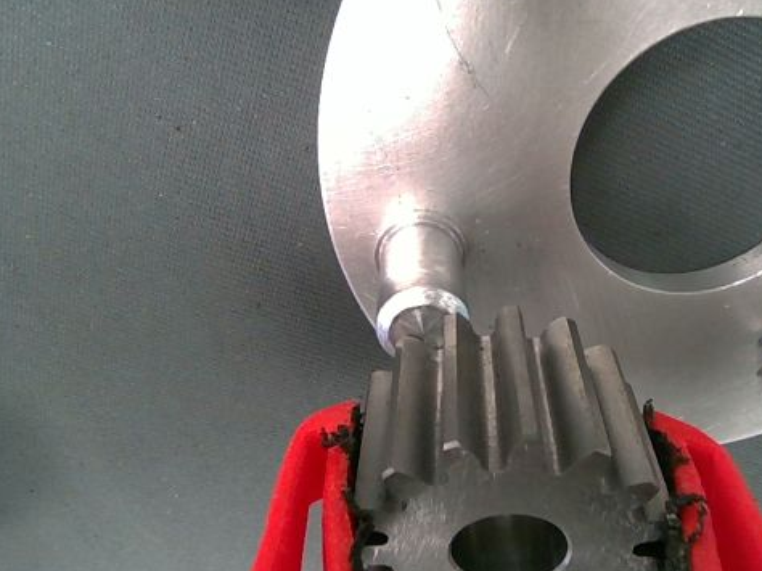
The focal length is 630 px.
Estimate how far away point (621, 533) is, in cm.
7.7
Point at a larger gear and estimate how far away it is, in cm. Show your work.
Position in the image: (512, 483)
Endpoints: (356, 485), (653, 451)
Size in pixels = sqrt((653 - 356)^2 + (485 - 451)^2) = 299 px
True size ≈ 3.6 cm
Distance = focal length * true size / size in pixels = 630 * 3.6 / 299 = 7.6 cm
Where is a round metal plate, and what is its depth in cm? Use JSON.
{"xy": [500, 2], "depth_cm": 9.6}
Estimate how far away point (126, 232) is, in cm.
12.2
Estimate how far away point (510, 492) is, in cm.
7.4
